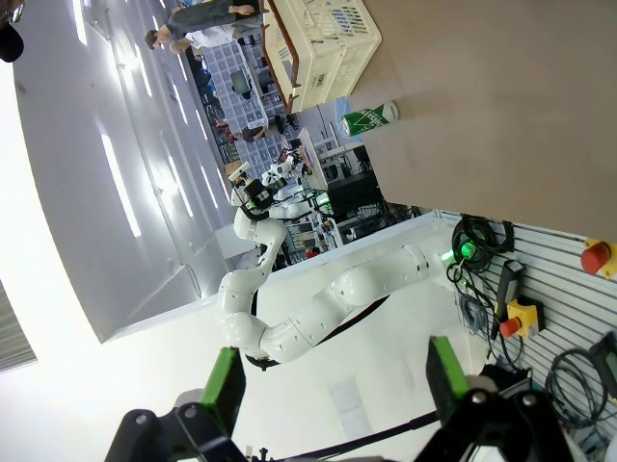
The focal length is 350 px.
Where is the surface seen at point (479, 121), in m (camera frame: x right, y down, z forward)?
(0.291, -0.192, 0.488)

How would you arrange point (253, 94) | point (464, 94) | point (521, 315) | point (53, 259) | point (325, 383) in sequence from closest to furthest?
1. point (464, 94)
2. point (521, 315)
3. point (325, 383)
4. point (53, 259)
5. point (253, 94)

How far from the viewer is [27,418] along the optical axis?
1431 millimetres

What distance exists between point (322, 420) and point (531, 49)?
1.31 metres

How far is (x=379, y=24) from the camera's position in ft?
2.03

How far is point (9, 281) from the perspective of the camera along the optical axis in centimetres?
164.7

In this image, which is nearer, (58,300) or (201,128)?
(58,300)

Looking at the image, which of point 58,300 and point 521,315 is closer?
point 521,315

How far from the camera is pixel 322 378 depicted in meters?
1.22

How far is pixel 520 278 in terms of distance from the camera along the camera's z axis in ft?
2.24

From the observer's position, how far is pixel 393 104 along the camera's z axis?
750 mm

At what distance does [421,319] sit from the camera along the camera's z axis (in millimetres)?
1221

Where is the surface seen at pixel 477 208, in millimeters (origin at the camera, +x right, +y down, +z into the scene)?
(349, -64, 618)

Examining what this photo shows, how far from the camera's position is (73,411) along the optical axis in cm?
141.1

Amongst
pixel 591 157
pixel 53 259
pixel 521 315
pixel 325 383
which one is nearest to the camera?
pixel 591 157

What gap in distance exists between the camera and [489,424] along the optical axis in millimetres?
80

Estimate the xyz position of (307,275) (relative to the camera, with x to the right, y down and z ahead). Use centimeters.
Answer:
(2.9, 11.5, 116.1)

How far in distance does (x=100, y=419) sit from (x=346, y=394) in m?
1.22

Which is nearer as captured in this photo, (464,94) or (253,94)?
(464,94)

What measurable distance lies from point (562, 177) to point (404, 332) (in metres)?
0.96

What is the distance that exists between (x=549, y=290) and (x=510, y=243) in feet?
0.46

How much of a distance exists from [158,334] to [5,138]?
1674 millimetres

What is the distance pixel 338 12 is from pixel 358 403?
1255mm
